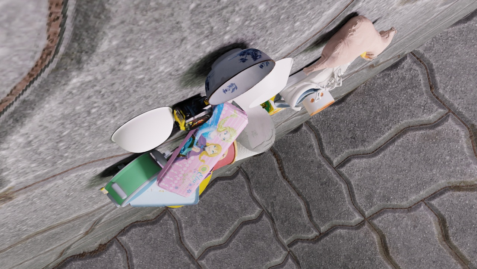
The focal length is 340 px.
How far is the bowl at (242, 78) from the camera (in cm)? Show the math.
Edges: (207, 100), (267, 55)
Physical size ≈ 11.1 cm
Size in the image = √((267 - 207)² + (100 - 55)²) = 75 px
Depth = focal length × physical size / size in the image = 340 × 11.1 / 75 = 50.3 cm
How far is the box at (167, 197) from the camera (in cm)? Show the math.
Edges: (127, 203), (211, 172)
Physical size ≈ 24.5 cm
Size in the image = √((211 - 127)² + (203 - 172)²) = 90 px
Depth = focal length × physical size / size in the image = 340 × 24.5 / 90 = 92.6 cm
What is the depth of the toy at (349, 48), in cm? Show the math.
Edges: (364, 16), (306, 74)
Physical size ≈ 18.6 cm
Size in the image = √((364 - 306)² + (74 - 16)²) = 82 px
Depth = focal length × physical size / size in the image = 340 × 18.6 / 82 = 77.1 cm
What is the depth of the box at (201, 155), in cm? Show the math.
Edges: (235, 106), (169, 191)
Physical size ≈ 22.6 cm
Size in the image = √((235 - 169)² + (191 - 106)²) = 108 px
Depth = focal length × physical size / size in the image = 340 × 22.6 / 108 = 71.1 cm
